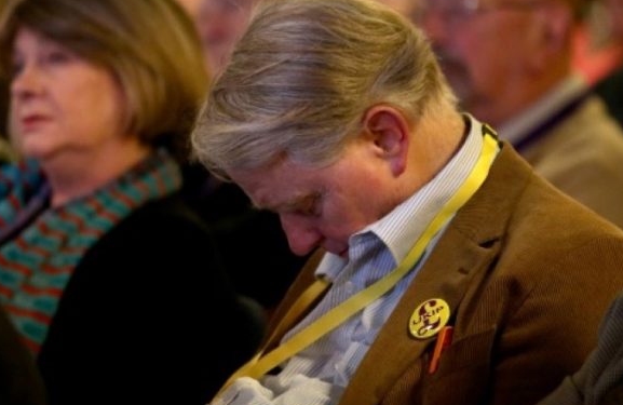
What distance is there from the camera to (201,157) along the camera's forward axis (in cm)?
570

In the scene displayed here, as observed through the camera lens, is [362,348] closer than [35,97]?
Yes

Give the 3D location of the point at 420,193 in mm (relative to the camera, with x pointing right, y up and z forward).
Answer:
(180, 14, 5694)

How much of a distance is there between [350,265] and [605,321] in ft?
2.56

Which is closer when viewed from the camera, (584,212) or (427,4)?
(584,212)

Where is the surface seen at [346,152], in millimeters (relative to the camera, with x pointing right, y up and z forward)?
(56, 81, 5599)

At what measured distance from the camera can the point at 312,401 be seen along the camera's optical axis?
560cm

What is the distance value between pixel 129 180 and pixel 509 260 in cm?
218

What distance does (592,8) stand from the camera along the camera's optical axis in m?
13.4

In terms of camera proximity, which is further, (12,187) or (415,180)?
(12,187)

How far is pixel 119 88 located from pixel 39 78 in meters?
0.18

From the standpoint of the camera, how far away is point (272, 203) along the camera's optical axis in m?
5.74

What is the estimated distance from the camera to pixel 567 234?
5470 mm

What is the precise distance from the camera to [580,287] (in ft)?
17.6

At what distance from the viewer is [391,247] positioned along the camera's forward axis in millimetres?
5635

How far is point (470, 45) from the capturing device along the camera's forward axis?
9218 mm

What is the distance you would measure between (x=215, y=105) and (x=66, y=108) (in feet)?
5.97

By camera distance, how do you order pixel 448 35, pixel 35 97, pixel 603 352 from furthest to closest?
pixel 448 35, pixel 35 97, pixel 603 352

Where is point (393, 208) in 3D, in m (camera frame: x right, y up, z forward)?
(0.14, -0.01, 5.70)

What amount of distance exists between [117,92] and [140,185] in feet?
0.79

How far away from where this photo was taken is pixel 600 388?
4942 millimetres

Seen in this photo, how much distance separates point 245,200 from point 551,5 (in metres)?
1.10

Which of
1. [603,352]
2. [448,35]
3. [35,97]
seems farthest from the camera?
[448,35]
